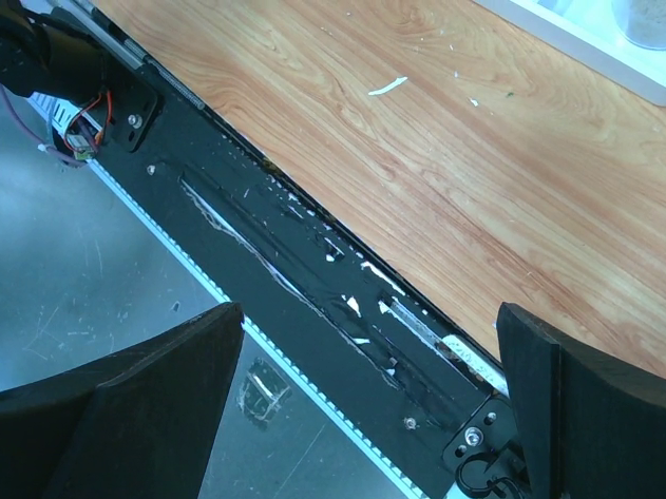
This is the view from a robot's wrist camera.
Prompt: Are my fingertips within 470 mm of the white tray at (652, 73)? Yes or no?
Response: yes

